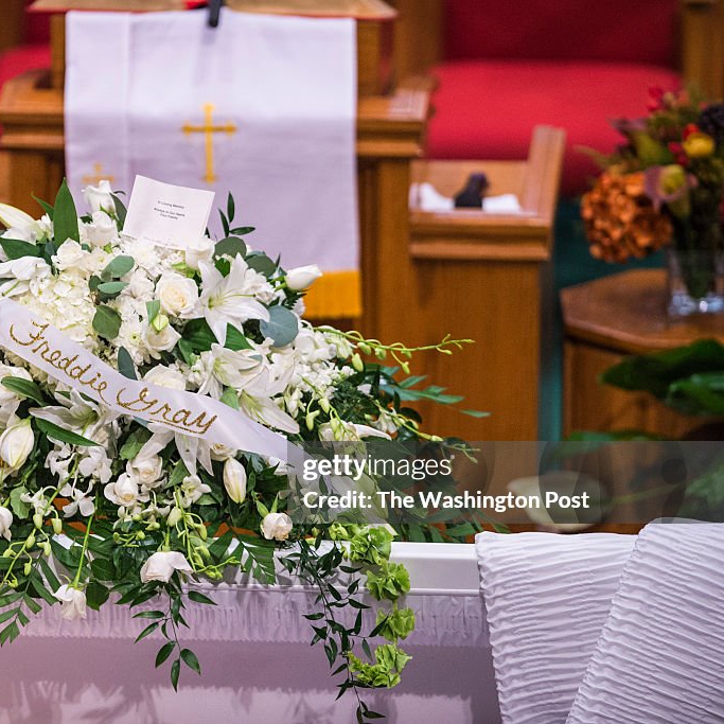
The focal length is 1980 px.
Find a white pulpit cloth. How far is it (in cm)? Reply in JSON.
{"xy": [225, 119], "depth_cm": 369.6}
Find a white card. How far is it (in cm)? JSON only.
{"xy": [168, 213], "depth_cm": 261.1}
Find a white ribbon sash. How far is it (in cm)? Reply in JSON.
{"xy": [90, 382], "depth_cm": 253.3}
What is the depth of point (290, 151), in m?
3.706
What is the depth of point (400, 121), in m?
3.683
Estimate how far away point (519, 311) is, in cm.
385.4
